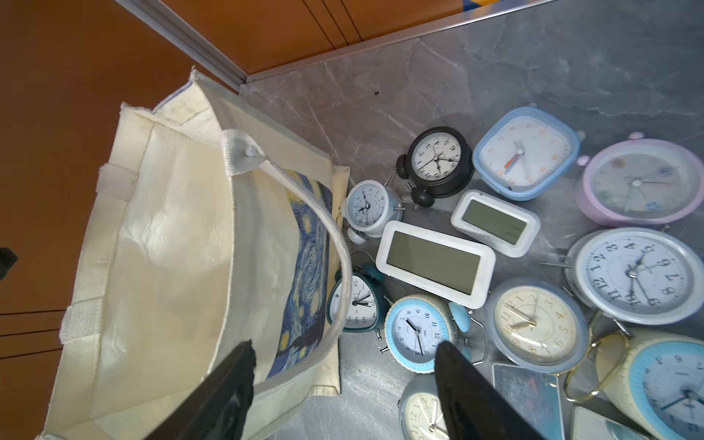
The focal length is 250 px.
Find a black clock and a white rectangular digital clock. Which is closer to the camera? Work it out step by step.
Black clock: at (436, 162), depth ≈ 34.5 cm
White rectangular digital clock: at (446, 264), depth ≈ 30.5 cm
Compare the depths: 30.5 < 34.5
Answer: white rectangular digital clock
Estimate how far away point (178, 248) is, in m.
0.352
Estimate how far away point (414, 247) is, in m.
0.329
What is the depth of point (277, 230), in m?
0.242
